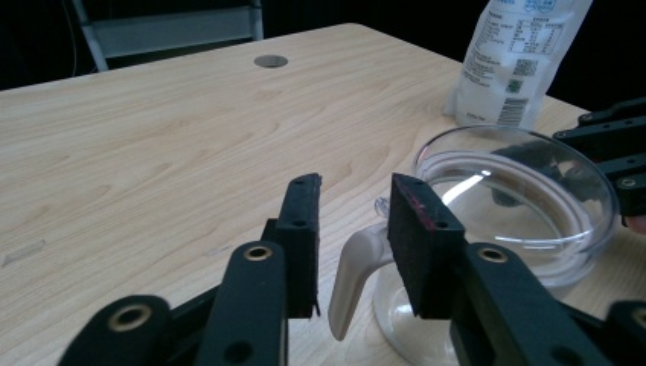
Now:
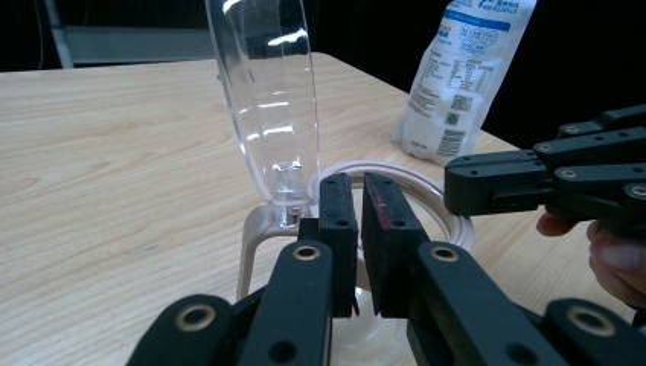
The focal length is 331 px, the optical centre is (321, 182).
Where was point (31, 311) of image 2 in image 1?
hidden
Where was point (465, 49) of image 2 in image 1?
[530, 6]
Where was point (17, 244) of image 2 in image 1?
[107, 252]
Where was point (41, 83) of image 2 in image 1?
[92, 87]
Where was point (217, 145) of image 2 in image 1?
[268, 135]
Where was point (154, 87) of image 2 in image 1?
[196, 80]
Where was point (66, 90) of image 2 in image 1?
[115, 92]
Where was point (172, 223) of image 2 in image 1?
[242, 221]
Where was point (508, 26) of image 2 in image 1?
out of view
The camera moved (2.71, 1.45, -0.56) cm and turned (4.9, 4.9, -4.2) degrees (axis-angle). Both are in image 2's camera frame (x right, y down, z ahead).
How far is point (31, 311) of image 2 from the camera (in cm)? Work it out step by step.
Same point in image 1: hidden, so can't triangulate
Depth ≈ 17.9 cm
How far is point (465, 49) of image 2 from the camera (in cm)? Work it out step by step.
Same point in image 1: (530, 6)
Lens distortion: small
Corrected for the turn = (530, 6) rotated by (-4.9, -4.9, 4.2) degrees = (496, 61)
Shift in x = 496 - 465 = 31 px
Pixels from centre = 496 - 321 = 175 px
Depth = (focal length × move right - pixels from centre × move ahead) / shift = (331 × 2.71 - 175 × (-0.56)) / 31 = (897.01 - (-98)) / 31 = 995.01 / 31 = 32.1 cm
